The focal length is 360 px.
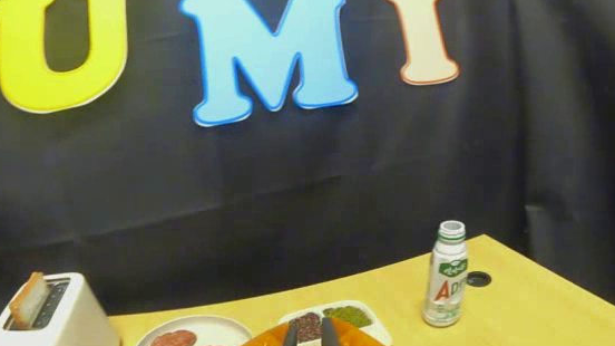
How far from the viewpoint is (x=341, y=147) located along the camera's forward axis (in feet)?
2.558

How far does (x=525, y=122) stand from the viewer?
0.897m

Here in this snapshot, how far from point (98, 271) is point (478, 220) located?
0.990 m

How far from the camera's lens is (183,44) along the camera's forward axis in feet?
2.038

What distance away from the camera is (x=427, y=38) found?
802 millimetres

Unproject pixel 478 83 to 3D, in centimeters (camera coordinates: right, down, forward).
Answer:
(46.0, -28.0, 88.3)

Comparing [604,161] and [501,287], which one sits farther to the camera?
[604,161]

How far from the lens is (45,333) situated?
12.36 inches

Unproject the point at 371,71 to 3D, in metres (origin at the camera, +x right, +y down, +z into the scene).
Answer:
(0.140, -0.256, 0.769)

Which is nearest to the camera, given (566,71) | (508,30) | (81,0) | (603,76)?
(81,0)

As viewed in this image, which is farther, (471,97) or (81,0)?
(471,97)

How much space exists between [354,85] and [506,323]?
0.612 m

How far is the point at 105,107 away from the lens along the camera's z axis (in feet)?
1.943

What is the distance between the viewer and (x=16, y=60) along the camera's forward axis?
501mm

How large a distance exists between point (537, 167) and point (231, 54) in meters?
0.868

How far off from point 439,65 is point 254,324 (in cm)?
77.5

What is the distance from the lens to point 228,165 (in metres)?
0.701

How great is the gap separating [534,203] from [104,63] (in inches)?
45.07

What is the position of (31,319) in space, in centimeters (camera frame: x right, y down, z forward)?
(-36.7, 21.9, 34.1)

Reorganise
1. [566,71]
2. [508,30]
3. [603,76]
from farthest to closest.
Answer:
1. [508,30]
2. [566,71]
3. [603,76]

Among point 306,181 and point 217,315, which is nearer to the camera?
point 217,315

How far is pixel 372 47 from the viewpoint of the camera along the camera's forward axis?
759mm

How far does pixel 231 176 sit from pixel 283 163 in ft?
0.365
